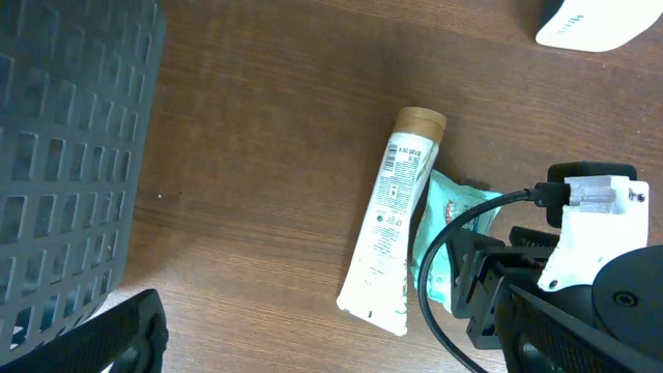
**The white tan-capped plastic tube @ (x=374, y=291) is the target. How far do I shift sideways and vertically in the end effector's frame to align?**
Shift 4.1 cm to the right and 16.1 cm down.

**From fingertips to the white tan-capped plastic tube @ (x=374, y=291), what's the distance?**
Estimated at 24.2 cm.

